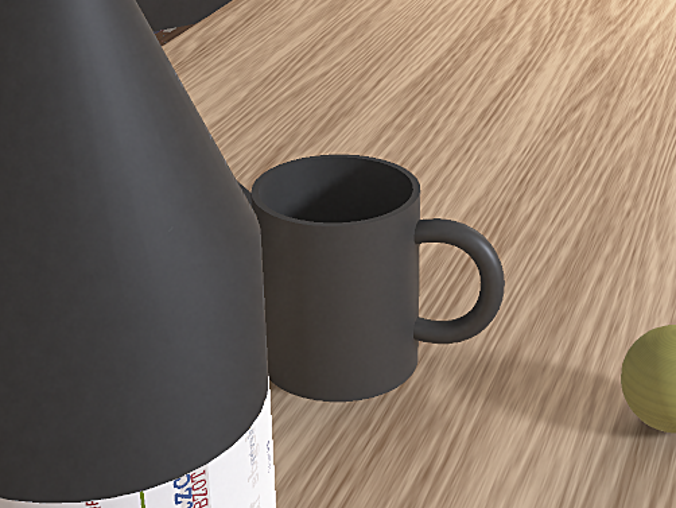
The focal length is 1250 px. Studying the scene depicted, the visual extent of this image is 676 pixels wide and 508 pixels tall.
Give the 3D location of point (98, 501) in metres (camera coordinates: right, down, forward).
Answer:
(-0.045, 0.047, 0.236)

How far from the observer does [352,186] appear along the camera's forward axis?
550mm

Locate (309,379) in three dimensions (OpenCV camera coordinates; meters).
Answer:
(-0.012, 0.052, 0.521)

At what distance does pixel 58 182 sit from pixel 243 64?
2.279 feet

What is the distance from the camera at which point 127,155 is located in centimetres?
22.1

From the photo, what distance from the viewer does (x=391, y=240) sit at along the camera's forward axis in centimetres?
49.7

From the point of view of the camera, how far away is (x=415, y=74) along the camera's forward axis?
87.2 cm

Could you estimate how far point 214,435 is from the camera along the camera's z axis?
9.62 inches

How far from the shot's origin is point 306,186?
0.547m

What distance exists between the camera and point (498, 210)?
680mm

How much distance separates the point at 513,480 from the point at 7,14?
0.317m

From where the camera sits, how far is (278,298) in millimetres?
512

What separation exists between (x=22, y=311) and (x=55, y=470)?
33 mm

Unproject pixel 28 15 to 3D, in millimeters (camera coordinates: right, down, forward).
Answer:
(-53, -41, 213)

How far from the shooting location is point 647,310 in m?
0.585
